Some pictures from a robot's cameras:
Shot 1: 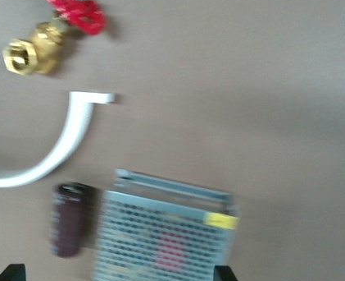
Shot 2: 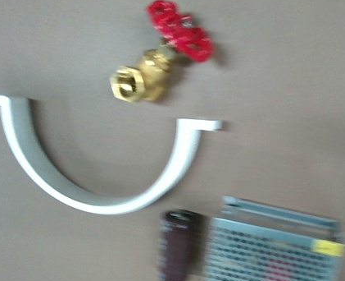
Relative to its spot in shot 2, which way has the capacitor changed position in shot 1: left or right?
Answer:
left
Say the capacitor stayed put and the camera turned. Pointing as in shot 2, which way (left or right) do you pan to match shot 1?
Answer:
right
